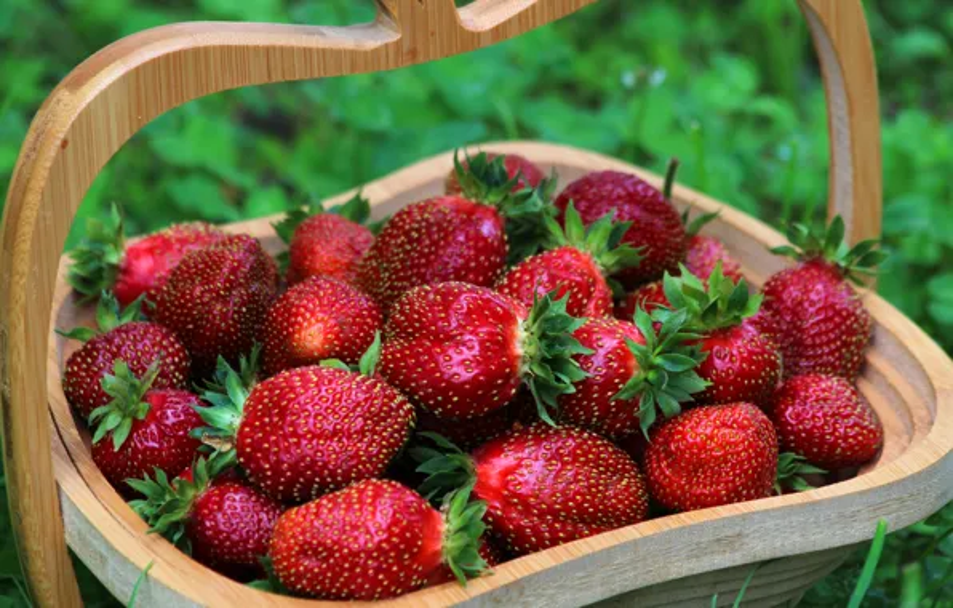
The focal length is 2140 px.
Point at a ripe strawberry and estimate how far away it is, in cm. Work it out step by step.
Pixel: (542, 484)
Edges: (419, 469), (648, 500)
Size in pixels = sqrt((648 - 419)^2 + (500 - 469)^2) = 231 px
Real size ≈ 5.5 cm
Distance = focal length * real size / size in pixels = 2140 * 5.5 / 231 = 51.0 cm
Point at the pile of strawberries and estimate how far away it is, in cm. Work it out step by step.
Pixel: (459, 378)
Edges: (75, 404), (862, 352)
Size in pixels = sqrt((862 - 75)^2 + (404 - 352)^2) = 789 px
Real size ≈ 19.3 cm
Distance = focal length * real size / size in pixels = 2140 * 19.3 / 789 = 52.3 cm
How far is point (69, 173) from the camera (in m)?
0.466
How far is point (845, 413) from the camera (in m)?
0.552
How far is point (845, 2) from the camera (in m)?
0.580
